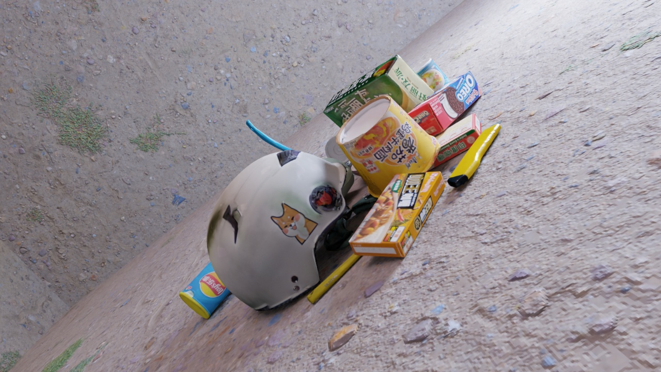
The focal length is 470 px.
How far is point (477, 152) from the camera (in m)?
0.660
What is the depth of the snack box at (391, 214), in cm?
63.1
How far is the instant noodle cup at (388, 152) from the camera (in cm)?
74.7
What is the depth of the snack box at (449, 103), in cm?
86.4
